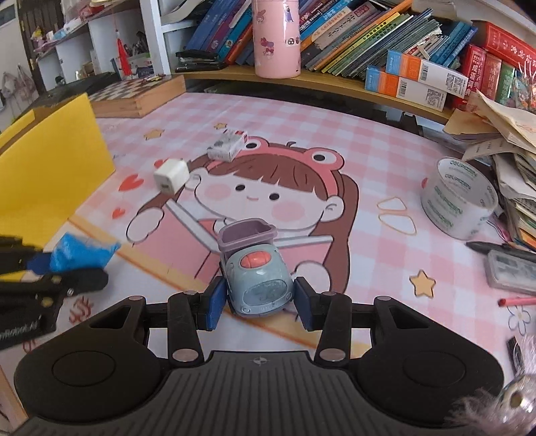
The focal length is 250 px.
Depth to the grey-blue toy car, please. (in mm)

115 millimeters

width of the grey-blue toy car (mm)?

32 millimeters

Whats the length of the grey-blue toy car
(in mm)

52 millimeters

